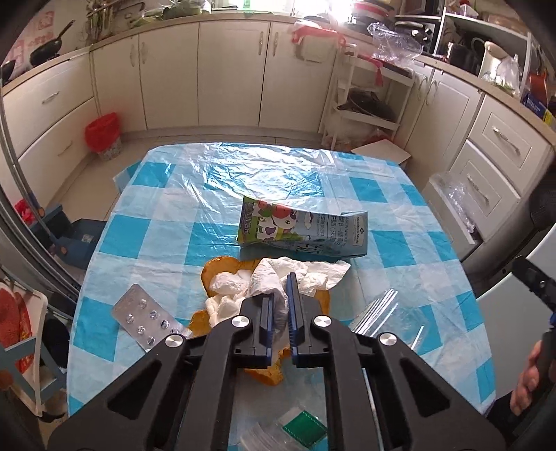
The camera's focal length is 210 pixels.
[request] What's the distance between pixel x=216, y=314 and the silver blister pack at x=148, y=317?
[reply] My estimate is 76 mm.
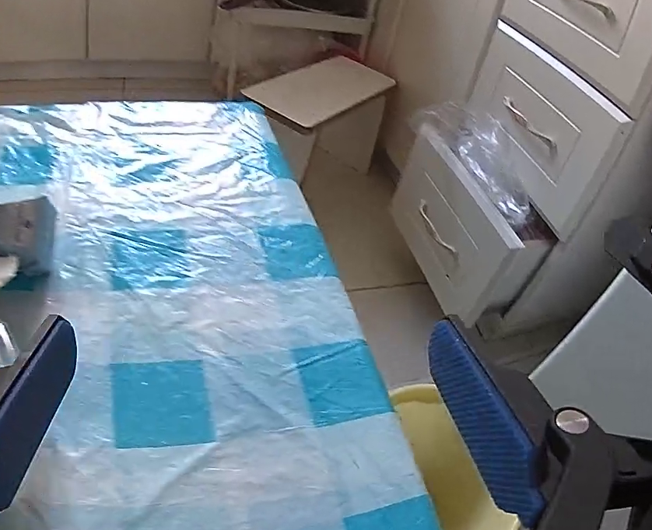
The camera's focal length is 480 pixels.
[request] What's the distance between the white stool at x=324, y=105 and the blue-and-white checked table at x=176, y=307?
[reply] My estimate is 689 mm.
